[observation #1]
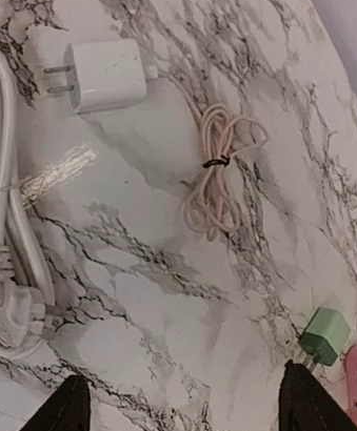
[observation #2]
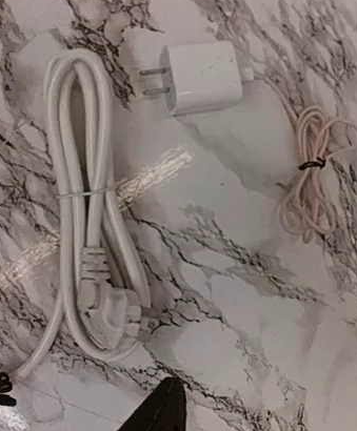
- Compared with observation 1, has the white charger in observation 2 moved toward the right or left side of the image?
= right
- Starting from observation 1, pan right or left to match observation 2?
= left
